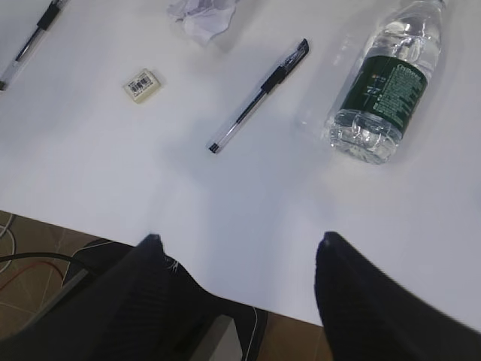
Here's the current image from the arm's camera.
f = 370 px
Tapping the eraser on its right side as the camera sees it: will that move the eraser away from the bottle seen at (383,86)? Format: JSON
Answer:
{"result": "yes"}
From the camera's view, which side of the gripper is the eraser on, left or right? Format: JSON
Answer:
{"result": "left"}
